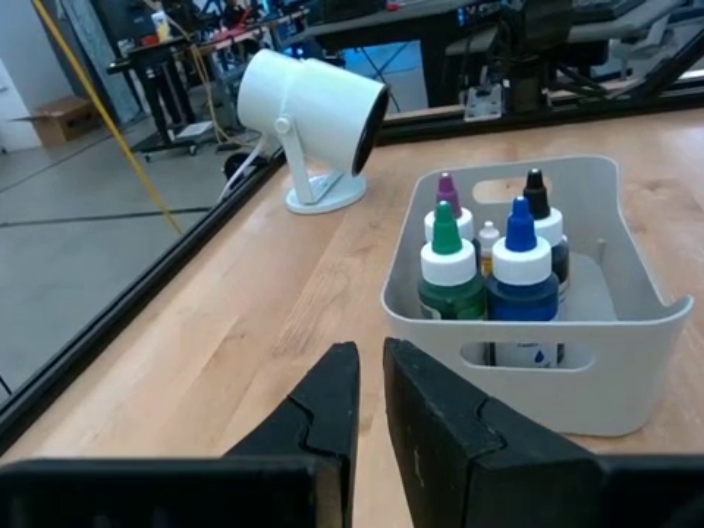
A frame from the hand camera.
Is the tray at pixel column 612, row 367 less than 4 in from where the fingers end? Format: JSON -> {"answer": false}
